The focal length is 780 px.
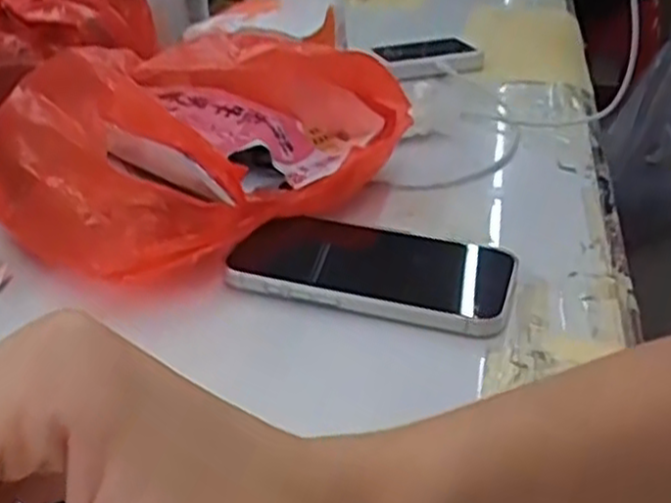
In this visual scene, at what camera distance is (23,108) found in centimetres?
44.2

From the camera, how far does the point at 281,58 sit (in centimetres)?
50.2

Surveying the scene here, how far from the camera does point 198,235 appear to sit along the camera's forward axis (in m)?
0.400

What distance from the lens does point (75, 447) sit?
0.440 ft

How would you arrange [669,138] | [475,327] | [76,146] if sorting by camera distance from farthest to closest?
[669,138] → [76,146] → [475,327]

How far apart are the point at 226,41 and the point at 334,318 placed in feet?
0.665

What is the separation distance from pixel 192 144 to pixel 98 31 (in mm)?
174

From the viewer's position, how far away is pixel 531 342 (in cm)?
37.4

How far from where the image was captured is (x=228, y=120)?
49.0 cm

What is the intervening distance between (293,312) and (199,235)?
6.3 centimetres

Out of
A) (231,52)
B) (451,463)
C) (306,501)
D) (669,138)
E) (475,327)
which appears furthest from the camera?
(669,138)

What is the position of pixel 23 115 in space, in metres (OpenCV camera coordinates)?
(-0.178, -0.077, 0.437)

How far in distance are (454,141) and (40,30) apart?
11.78 inches

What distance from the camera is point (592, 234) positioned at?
0.451 meters

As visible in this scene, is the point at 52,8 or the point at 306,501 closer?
the point at 306,501

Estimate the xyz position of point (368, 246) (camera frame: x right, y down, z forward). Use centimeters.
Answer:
(2.0, -0.3, 45.8)

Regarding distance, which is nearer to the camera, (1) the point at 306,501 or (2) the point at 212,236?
(1) the point at 306,501

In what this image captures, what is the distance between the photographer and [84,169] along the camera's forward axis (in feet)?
1.376

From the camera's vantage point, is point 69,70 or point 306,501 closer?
point 306,501

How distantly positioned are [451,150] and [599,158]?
0.338ft

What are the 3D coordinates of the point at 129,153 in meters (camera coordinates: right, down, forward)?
(-0.127, -0.061, 0.478)

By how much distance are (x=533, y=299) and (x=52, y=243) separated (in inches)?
9.97

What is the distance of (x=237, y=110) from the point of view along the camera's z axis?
0.501m
